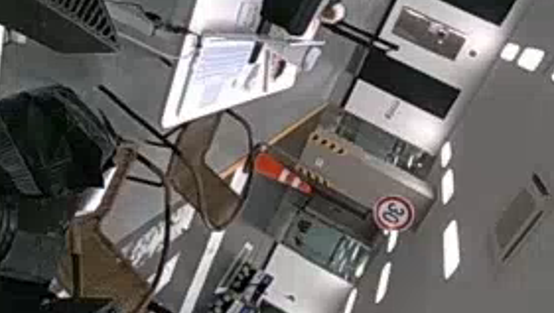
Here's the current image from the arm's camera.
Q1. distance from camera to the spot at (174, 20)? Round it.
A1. 2.2m

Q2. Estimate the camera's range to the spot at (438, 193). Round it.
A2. 7.7m

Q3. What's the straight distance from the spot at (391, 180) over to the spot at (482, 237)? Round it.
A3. 3.4m

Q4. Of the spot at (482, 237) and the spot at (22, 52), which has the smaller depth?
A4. the spot at (22, 52)

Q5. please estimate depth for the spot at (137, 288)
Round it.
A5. 1.6m

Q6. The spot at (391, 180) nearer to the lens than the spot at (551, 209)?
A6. no

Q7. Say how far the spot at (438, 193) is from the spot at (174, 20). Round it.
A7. 6.6m

